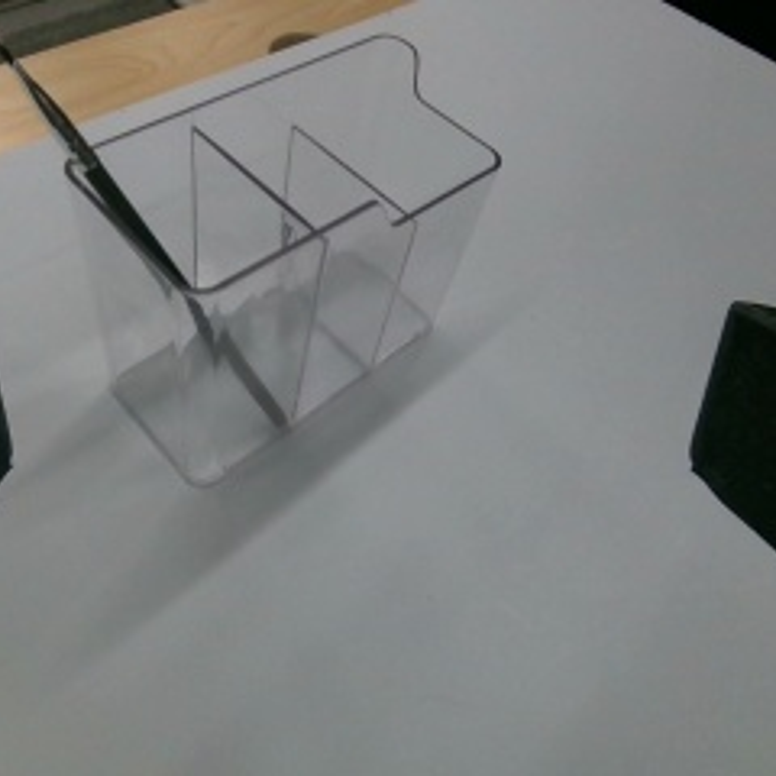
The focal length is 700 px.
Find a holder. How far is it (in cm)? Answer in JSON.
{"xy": [434, 240], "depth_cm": 23.4}
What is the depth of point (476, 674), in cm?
22.0
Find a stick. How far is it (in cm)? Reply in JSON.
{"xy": [95, 169], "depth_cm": 18.7}
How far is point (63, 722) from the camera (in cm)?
19.9
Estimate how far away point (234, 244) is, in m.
0.234
